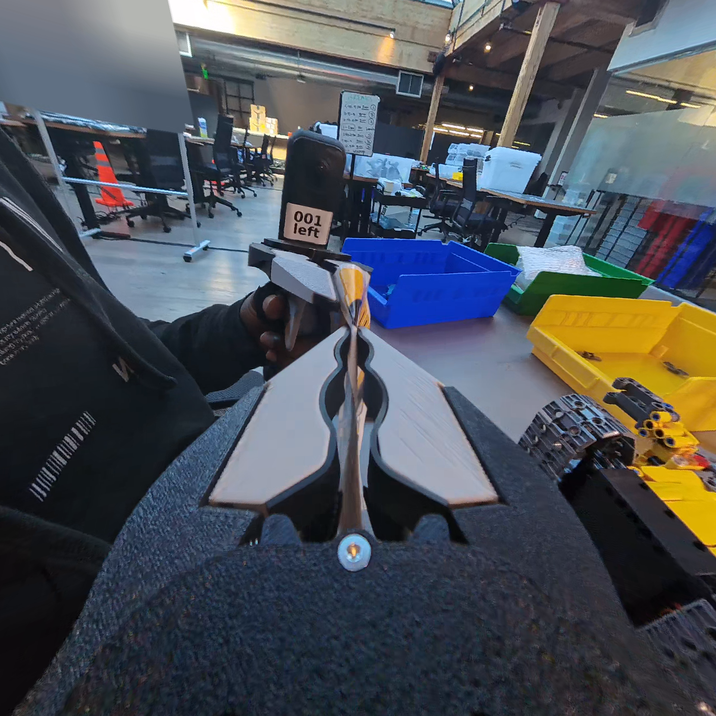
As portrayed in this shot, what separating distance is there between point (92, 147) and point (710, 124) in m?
6.841

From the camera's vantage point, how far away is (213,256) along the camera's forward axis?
269.8 centimetres

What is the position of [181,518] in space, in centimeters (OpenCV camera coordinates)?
(-3.5, 3.2, 6.0)

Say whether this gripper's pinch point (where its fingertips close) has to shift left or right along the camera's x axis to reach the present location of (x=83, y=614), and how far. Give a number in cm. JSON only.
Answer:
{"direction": "left", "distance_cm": 4.4}

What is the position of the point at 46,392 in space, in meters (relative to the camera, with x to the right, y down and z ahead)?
(-0.151, 0.017, 0.146)

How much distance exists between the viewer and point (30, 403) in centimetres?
13.7

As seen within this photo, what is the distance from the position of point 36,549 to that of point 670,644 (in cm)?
25.7

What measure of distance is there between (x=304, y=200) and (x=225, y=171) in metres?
4.399

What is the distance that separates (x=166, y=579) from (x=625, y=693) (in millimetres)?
68

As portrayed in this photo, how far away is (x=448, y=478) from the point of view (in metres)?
0.068

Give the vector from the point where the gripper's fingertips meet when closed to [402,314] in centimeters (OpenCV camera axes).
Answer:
(7.5, -6.0, 35.9)

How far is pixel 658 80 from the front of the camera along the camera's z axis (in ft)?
12.821

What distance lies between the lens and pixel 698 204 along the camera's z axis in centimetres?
343.9

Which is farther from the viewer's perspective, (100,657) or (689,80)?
(689,80)

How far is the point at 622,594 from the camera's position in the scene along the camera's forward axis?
16.6 cm

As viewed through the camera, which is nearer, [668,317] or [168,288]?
[668,317]

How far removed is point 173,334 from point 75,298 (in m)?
0.161

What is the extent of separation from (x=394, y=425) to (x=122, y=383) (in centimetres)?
19.8

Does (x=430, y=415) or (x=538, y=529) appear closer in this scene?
(x=538, y=529)

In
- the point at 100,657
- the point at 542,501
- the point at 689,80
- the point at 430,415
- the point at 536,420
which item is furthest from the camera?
the point at 689,80

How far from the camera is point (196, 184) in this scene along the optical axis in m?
4.031

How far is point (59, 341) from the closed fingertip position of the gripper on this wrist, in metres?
0.161

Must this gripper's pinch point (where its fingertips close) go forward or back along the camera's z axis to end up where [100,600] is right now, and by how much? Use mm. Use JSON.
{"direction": "back", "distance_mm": 104}

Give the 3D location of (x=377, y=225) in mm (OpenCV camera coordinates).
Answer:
(168, -1134, 2576)

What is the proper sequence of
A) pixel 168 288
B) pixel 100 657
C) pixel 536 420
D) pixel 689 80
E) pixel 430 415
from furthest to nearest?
pixel 689 80 → pixel 168 288 → pixel 536 420 → pixel 430 415 → pixel 100 657

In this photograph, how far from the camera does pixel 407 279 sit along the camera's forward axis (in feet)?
1.513

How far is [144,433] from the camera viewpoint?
19.2 centimetres
